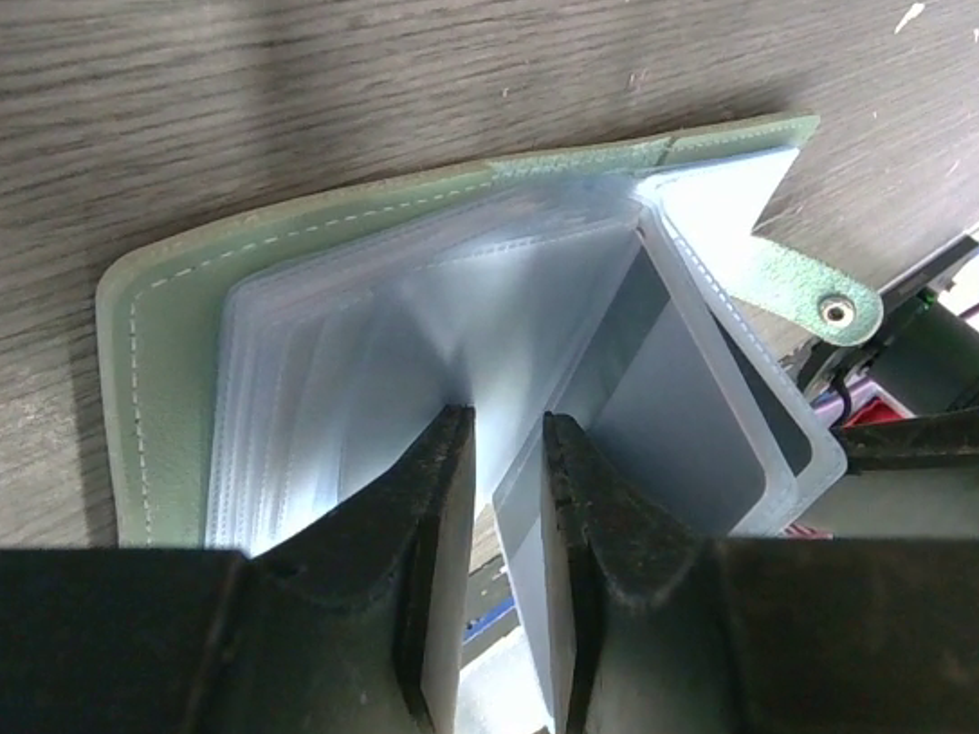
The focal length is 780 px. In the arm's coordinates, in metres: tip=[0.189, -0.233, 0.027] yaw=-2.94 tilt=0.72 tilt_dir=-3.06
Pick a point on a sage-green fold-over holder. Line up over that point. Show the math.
Sage-green fold-over holder: pixel (163, 289)
Going straight down, the gripper lands at: (490, 403)
Gap right in the picture ≈ -0.040 m
Gap up in the picture ≈ 0.062 m
Picture right, in the arm's axes = (cos(yaw), sin(yaw)) = (cos(-2.94), sin(-2.94)) = (-0.980, -0.200)
Picture up, in the arm's axes = (-sin(yaw), cos(yaw)) = (0.200, -0.980)
Move = gap right · picture right + gap up · picture up = -0.040 · (-0.980, -0.200) + 0.062 · (0.200, -0.980) = (0.052, -0.053) m
Target = tip + move = (0.189, -0.233) + (0.052, -0.053) = (0.241, -0.286) m
Distance to move = √(0.052² + (-0.053)²) = 0.074 m
Already lined up (within 0.02 m)? 0.074 ≥ 0.02, so no
